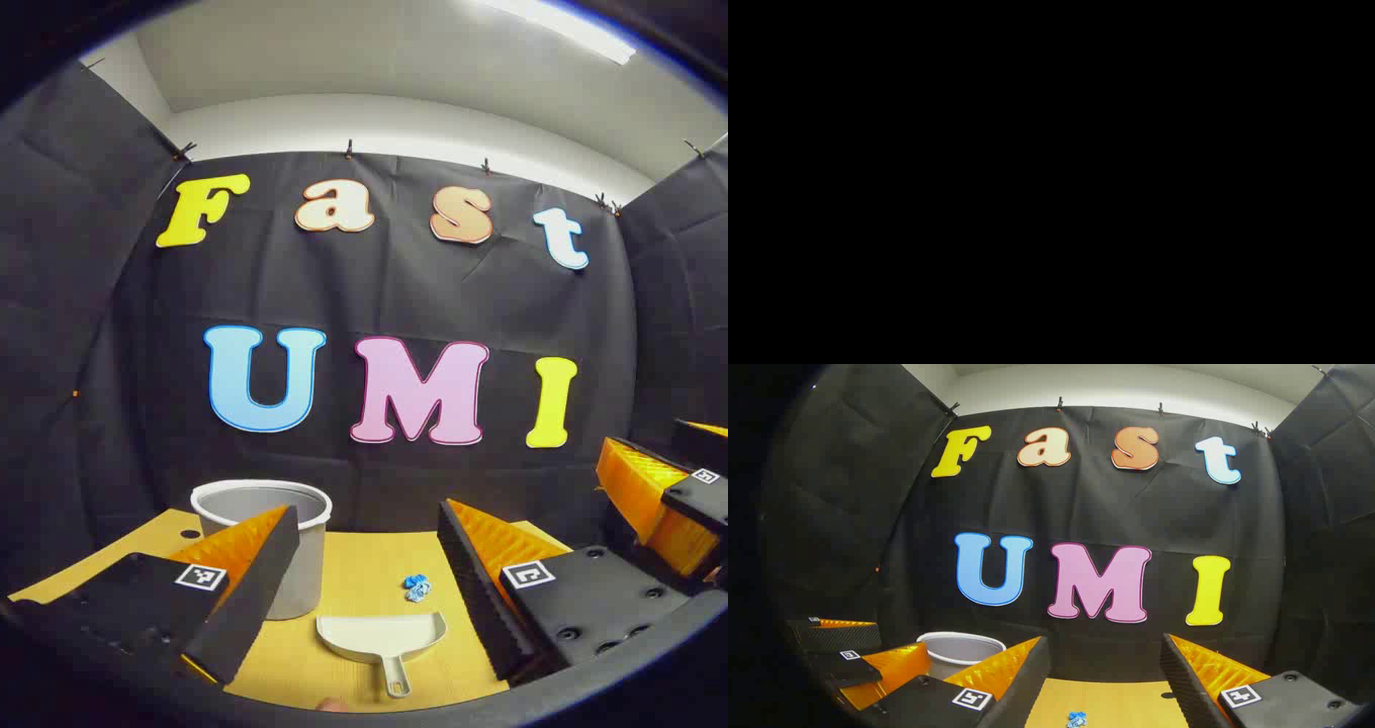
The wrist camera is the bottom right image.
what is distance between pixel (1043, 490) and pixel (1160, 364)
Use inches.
Roughly 70.4 inches in a straight line.
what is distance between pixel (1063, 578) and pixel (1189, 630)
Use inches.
Roughly 20.5 inches in a straight line.
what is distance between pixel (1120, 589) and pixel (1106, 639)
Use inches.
Roughly 8.5 inches in a straight line.
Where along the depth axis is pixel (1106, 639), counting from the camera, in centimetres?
That's 77.0 centimetres.
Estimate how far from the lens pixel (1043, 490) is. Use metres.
That's 0.905 metres.
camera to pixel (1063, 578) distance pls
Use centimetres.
Approximately 83.1 centimetres.
